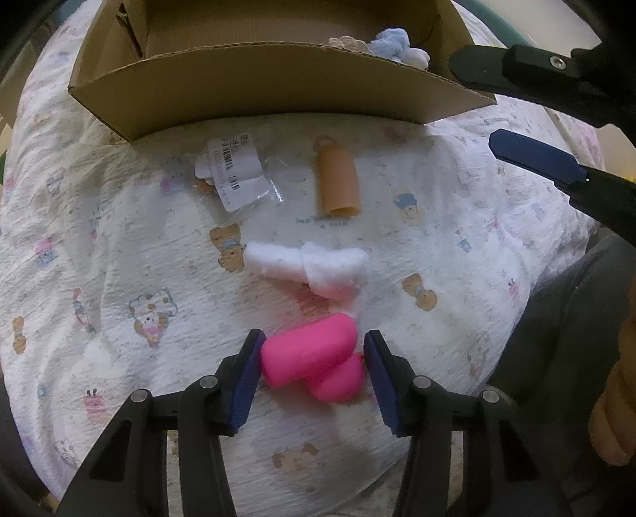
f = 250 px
camera-to-point at column 448, row 338 distance (centimeters):
12.6
line length the point at column 177, row 263 to the cardboard box at column 258, row 80 (centimeters):
11.1
d(the point at column 370, row 231, the point at column 471, row 304) (centimeters):
8.5
depth of the cardboard box at column 258, row 80 (centimeters):
10.0
the point at column 370, row 231-the point at column 177, row 263 closer to camera:
point at column 177, row 263
d(the point at column 210, row 259, the point at column 210, row 205) (centimeters):
3.2
the point at column 471, row 304 camera range (centimeters):
13.8
distance camera to the point at column 252, row 337 (centimeters):
10.4
